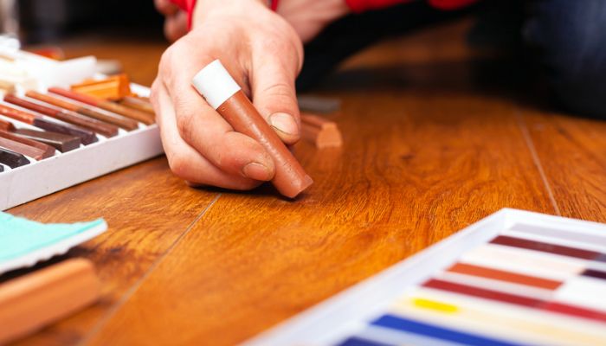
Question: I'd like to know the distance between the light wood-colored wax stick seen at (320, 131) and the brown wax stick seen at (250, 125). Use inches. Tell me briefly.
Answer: They're about 5.4 inches apart.

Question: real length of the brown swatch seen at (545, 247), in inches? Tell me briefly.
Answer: Approximately 1.7 inches.

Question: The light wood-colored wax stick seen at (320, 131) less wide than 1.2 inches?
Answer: Yes

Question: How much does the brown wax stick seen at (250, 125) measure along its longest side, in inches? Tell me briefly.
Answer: It measures roughly 2.8 inches.

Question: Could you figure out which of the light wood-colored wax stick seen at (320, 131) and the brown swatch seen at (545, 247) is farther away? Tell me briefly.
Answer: The light wood-colored wax stick is farther.

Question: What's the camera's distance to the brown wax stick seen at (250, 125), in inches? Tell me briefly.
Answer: I'd estimate 18.2 inches.

